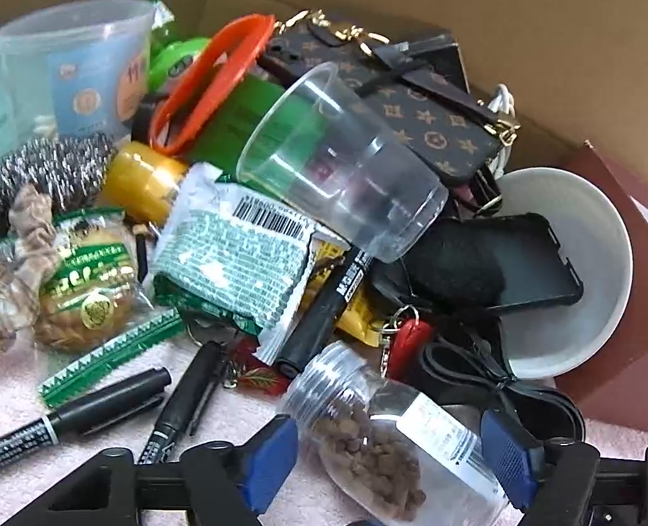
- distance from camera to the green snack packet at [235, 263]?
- 0.187 m
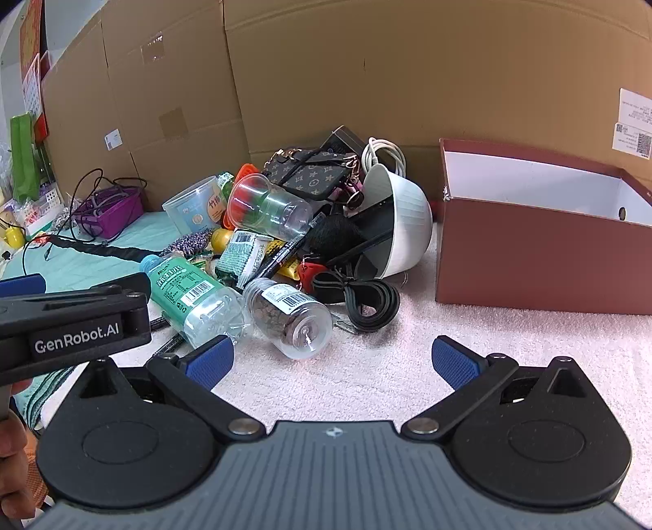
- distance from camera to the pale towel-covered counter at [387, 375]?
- 0.221 m
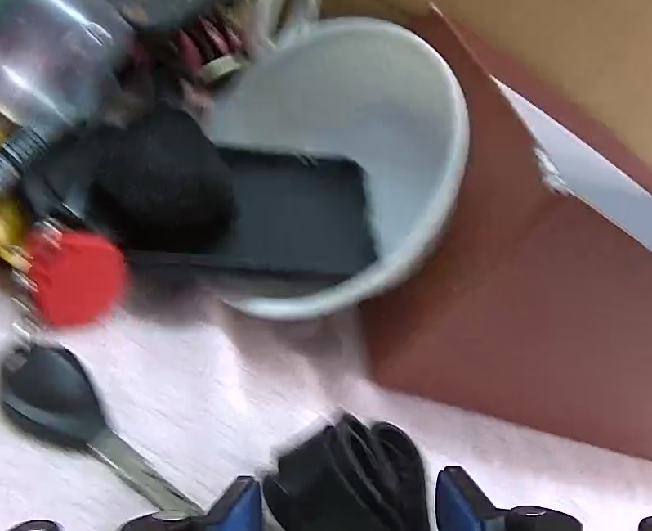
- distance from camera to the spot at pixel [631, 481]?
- 0.293 m
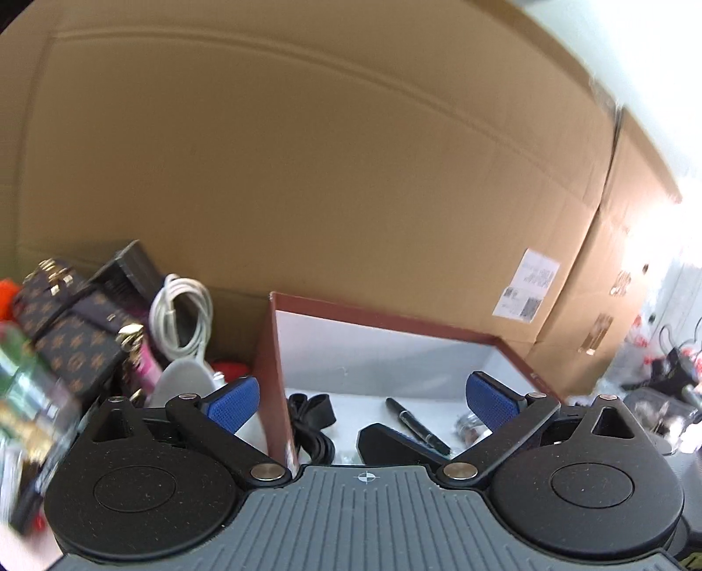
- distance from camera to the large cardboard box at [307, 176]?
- 0.261 m
